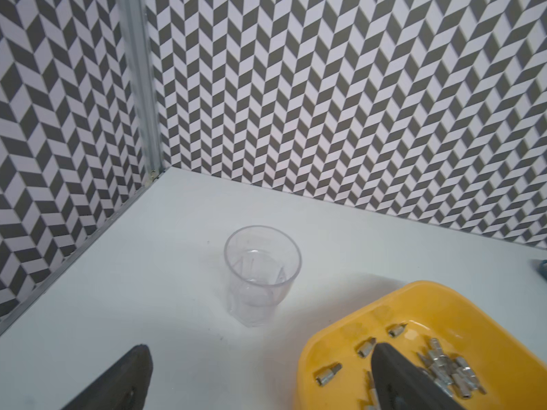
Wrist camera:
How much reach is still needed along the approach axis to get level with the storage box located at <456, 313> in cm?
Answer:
13.0 cm
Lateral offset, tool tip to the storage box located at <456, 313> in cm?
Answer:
Right 25.5 cm
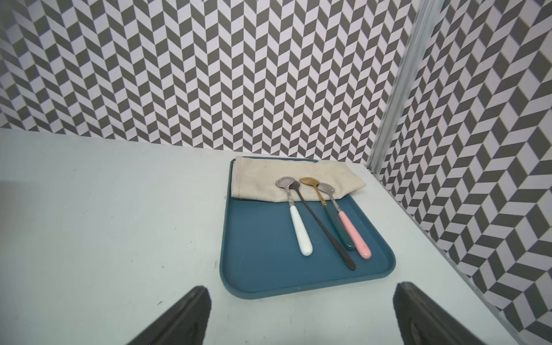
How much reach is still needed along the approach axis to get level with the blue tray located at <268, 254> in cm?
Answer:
11.6 cm
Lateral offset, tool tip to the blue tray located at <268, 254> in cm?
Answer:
Left 2.3 cm
